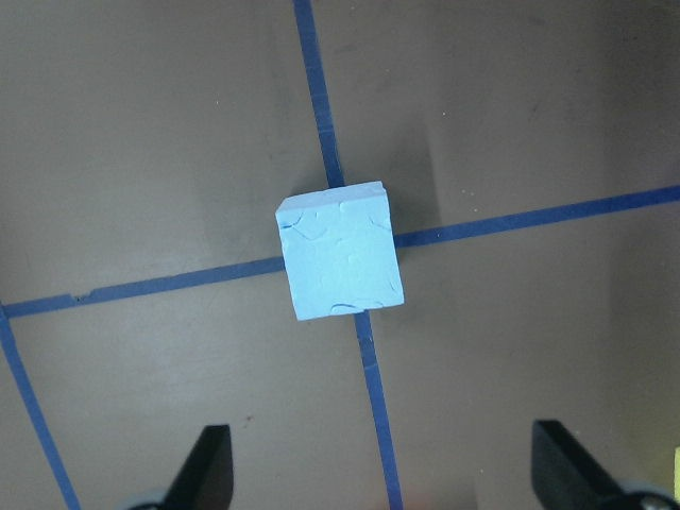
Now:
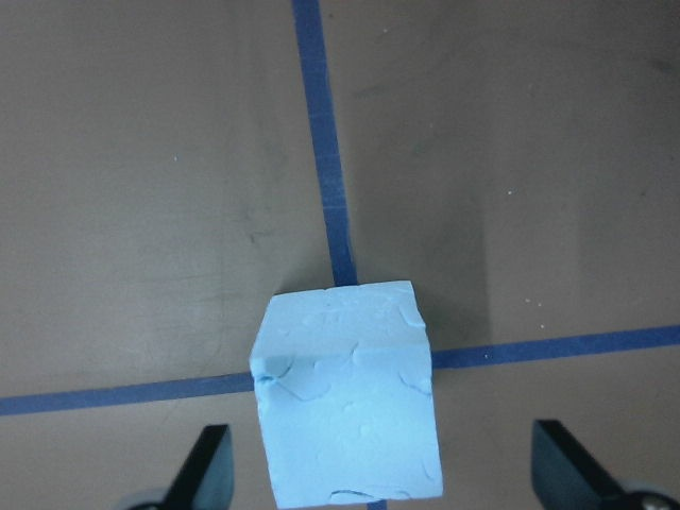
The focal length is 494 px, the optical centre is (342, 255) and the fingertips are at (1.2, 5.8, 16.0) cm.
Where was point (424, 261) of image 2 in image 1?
[389, 167]
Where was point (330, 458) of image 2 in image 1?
[330, 280]
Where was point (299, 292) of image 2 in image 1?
[304, 194]
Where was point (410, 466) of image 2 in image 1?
[381, 282]
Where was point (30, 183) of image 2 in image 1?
[116, 125]
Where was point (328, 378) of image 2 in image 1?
[325, 223]
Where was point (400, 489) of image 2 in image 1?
[376, 300]
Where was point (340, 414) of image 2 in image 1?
[334, 248]
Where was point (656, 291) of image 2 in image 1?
[553, 180]
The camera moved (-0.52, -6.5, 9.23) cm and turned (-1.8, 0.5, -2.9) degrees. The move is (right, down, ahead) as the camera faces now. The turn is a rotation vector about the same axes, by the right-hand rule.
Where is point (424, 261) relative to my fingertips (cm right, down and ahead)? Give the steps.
Same point in image 1: (389, 167)
Lens distortion: small
Without the rotation = (389, 167) rotated by (1.8, -0.5, 2.9) degrees = (390, 153)
Shift in y = 153 - 261 = -108 px
Pixels from centre = 153 - 255 = -102 px
Depth = (focal length * move down - pixels from centre * move ahead) / shift = (494 * (-6.5) - (-102) * 9.23) / (-108) = (-3211 - (-941.46)) / (-108) = -2269.54 / (-108) = 21.0 cm
Right of the camera = (x - centre x) * depth / focal length = (424 - 342) * 21.0 / 494 = 3.5 cm
Down from the camera = (y - centre y) * depth / focal length = (261 - 255) * 21.0 / 494 = 0.3 cm
From the fingertips = (right, down, depth) - fingertips = (3.5, 0.3, 21.0) - (1.2, 5.8, 16.0) = (2.3, -5.5, 5.0) cm
Is that point where the fingertips would close? no
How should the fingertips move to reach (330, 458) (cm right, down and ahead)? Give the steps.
Same point in image 1: (330, 280)
Lens distortion: small
Without the rotation = (330, 280) rotated by (1.8, -0.5, 2.9) degrees = (325, 264)
Shift in y = 264 - 458 = -194 px
Pixels from centre = 264 - 255 = 9 px
Depth = (focal length * move down - pixels from centre * move ahead) / shift = (494 * (-6.5) - 9 * 9.23) / (-194) = (-3211 - 83.07) / (-194) = -3294.07 / (-194) = 17.0 cm
Right of the camera = (x - centre x) * depth / focal length = (330 - 342) * 17.0 / 494 = -0.4 cm
Down from the camera = (y - centre y) * depth / focal length = (458 - 255) * 17.0 / 494 = 7.0 cm
From the fingertips = (right, down, depth) - fingertips = (-0.4, 7.0, 17.0) - (1.2, 5.8, 16.0) = (-1.6, 1.2, 1.0) cm
Is that point where the fingertips would close? maybe
